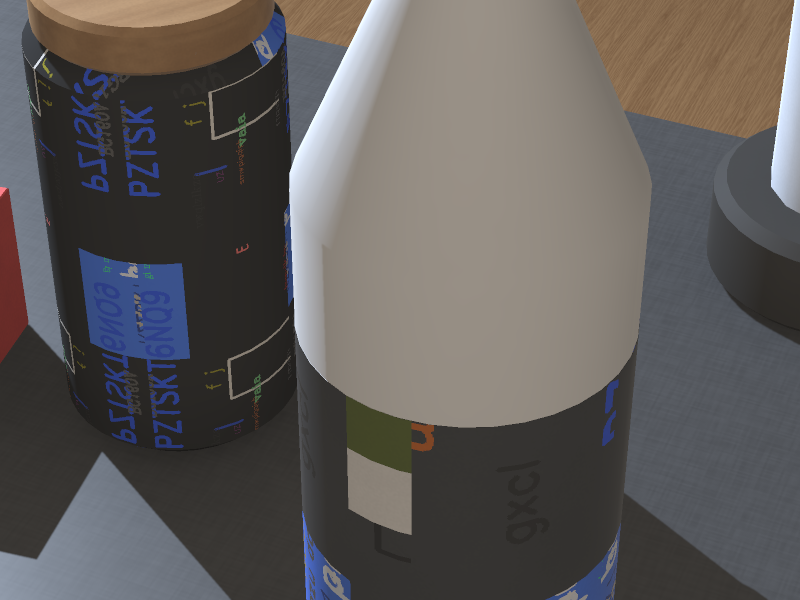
Query: is pixel (x=78, y=196) more distant from the lens than pixel (x=423, y=27)
Write 1 for yes and 0 for no.
Result: 1
Query: is pixel (x=559, y=299) more distant from the lens than pixel (x=43, y=576)
Write 1 for yes and 0 for no.
Result: 0
Query: Quick one: depth of pixel (x=116, y=391)? (Unit: cm)
Result: 60.8 cm
